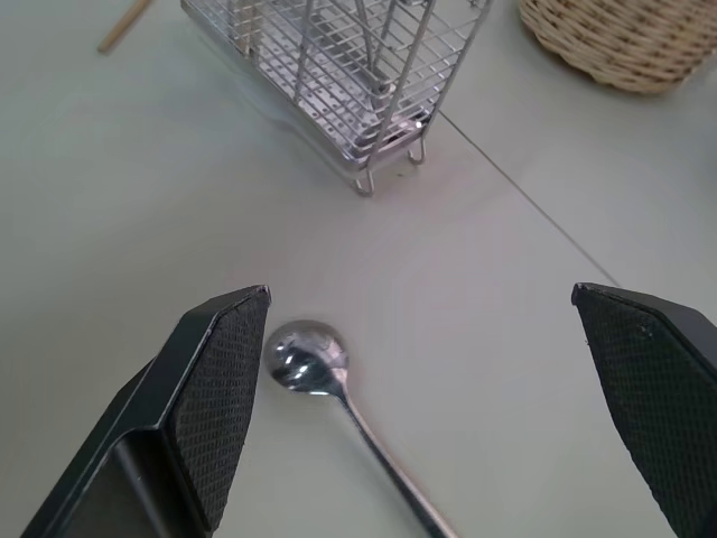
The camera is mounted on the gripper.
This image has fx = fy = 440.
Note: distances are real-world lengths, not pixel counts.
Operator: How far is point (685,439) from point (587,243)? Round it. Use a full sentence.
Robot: The vector from point (685,439) to point (587,243) has a length of 11in.
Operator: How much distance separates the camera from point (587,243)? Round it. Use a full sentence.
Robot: The distance from the camera to point (587,243) is 13in.
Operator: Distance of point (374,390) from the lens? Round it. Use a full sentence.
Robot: The camera sees point (374,390) at a depth of 9in.
